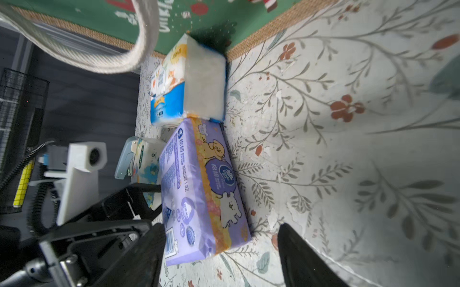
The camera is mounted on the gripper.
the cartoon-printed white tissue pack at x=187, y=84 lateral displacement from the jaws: Left 4.2 centimetres.
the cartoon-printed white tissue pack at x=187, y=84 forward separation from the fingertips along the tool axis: 12.7 centimetres.
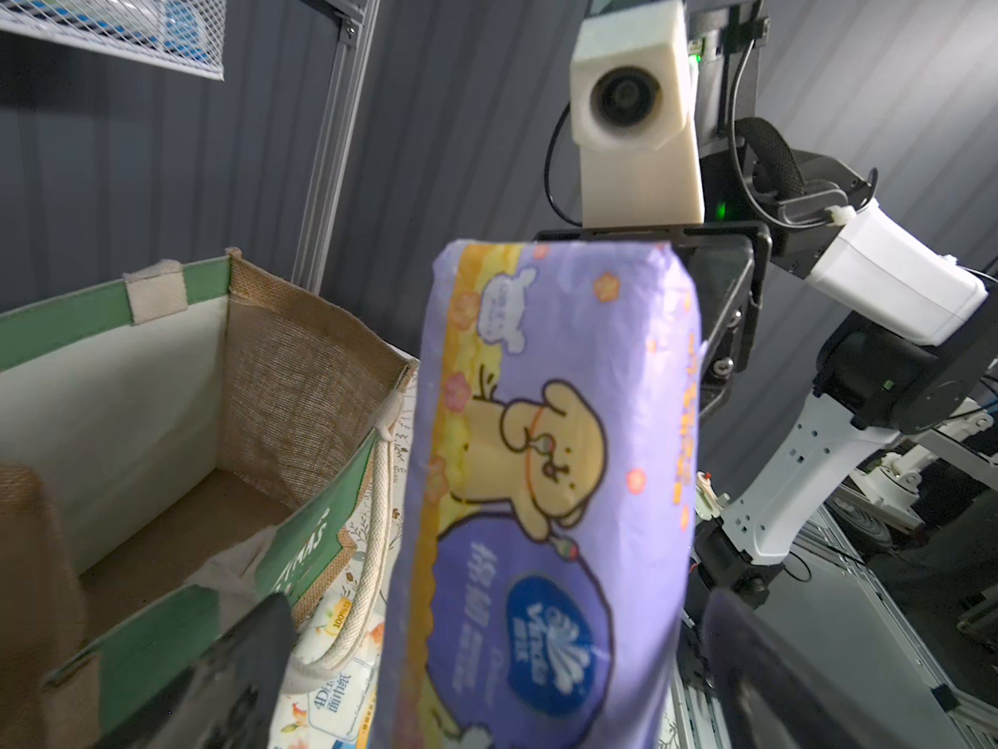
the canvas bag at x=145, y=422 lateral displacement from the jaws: Left 26.6 centimetres.
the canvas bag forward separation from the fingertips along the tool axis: 20.6 centimetres.
